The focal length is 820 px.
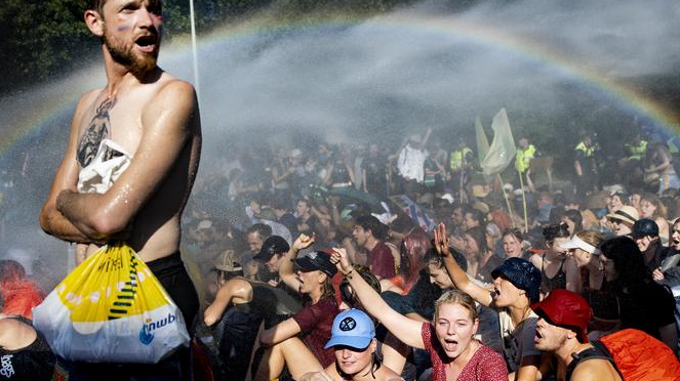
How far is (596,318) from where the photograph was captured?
21.9 feet

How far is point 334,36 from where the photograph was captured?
2551cm

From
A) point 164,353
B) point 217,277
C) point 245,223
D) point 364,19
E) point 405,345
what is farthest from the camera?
point 364,19

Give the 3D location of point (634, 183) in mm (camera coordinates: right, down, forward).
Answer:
(7026, -159, 19469)

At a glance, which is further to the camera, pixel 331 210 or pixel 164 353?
pixel 331 210

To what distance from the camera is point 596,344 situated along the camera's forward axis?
5.06 metres

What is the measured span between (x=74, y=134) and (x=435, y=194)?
15.3 meters

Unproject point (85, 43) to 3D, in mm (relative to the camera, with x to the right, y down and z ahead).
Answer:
(-6039, -3496, 19618)

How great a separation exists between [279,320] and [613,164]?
1672 centimetres

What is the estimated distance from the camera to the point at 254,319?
683 cm

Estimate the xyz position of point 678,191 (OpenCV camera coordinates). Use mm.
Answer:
(7151, 11, 17216)

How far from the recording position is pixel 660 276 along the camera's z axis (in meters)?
7.73

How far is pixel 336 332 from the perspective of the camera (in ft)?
16.4

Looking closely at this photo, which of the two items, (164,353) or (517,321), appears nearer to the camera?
(164,353)

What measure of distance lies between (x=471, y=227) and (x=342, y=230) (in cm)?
218

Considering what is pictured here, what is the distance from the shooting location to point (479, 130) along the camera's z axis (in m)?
16.6

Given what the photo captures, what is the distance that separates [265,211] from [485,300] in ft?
30.2

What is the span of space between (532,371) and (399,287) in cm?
255

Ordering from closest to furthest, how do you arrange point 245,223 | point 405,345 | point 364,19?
point 405,345, point 245,223, point 364,19

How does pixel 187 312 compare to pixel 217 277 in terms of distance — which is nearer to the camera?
pixel 187 312

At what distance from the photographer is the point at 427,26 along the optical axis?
2546 cm

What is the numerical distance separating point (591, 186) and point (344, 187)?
277 inches

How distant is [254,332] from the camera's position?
22.0ft
